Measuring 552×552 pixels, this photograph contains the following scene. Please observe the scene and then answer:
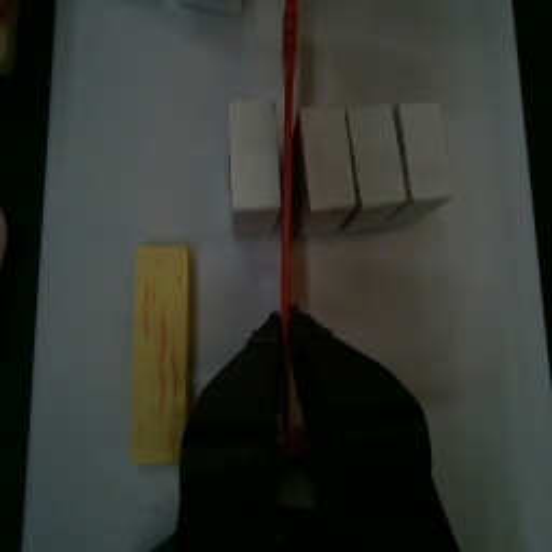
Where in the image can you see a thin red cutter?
[287, 152]

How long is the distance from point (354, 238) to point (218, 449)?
12.3cm

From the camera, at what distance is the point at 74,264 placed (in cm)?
16.2

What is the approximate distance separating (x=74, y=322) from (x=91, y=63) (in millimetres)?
95

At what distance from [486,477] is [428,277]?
8.6 centimetres

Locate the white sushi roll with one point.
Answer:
[371, 164]

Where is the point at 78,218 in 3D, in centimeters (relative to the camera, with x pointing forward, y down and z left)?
(16.3, -2.1, 9.6)

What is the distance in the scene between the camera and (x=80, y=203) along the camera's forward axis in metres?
0.16

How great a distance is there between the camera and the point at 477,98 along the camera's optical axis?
0.595 feet

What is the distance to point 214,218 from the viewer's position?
0.17 m

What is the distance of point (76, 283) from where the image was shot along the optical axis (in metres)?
0.16

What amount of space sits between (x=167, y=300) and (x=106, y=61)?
9.5cm

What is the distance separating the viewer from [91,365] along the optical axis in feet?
0.53

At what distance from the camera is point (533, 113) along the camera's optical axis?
0.18 metres

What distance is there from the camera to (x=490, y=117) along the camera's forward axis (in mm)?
182

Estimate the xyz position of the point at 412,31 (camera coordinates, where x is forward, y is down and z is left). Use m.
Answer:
(0.179, -0.099, -0.073)
